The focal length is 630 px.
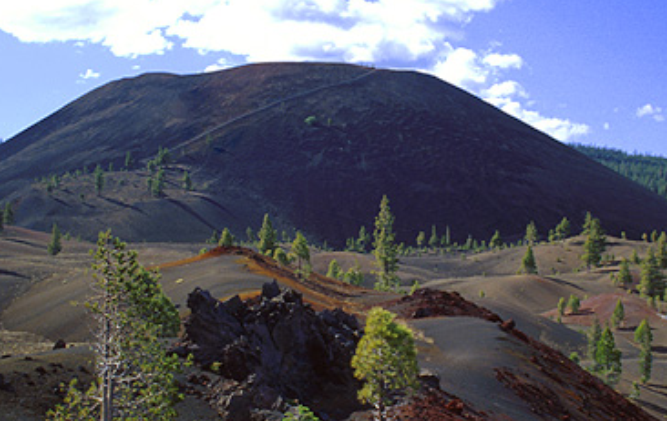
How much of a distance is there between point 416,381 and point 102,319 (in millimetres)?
9332

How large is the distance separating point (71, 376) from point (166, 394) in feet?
34.9

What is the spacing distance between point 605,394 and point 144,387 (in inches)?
1134

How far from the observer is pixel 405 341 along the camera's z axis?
18717mm

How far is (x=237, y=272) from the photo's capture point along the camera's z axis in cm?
5037

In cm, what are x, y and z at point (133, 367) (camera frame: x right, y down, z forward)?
(-480, 381, 1532)

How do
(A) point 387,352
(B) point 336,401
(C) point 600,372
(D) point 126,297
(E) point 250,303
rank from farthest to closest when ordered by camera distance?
(C) point 600,372
(E) point 250,303
(B) point 336,401
(A) point 387,352
(D) point 126,297

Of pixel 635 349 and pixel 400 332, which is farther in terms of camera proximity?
pixel 635 349

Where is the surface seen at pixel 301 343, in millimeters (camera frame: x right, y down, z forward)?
(-1385, 5929, 27726)

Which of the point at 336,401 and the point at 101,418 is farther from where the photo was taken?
the point at 336,401

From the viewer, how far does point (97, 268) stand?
47.8 ft

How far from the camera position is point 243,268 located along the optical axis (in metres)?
52.0

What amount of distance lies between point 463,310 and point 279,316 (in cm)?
2106

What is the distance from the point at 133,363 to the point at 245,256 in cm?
4437

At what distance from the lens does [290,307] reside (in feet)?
94.4

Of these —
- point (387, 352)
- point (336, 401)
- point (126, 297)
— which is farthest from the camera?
point (336, 401)

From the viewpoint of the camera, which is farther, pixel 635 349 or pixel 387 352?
pixel 635 349

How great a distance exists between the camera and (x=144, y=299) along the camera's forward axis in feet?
50.6

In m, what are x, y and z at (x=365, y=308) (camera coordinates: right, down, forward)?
(2.53, 7.76, 48.80)

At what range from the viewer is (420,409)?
69.8 feet

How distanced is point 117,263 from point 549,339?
61332mm

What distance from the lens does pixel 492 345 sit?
112ft

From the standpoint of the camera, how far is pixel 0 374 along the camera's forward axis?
2222 cm
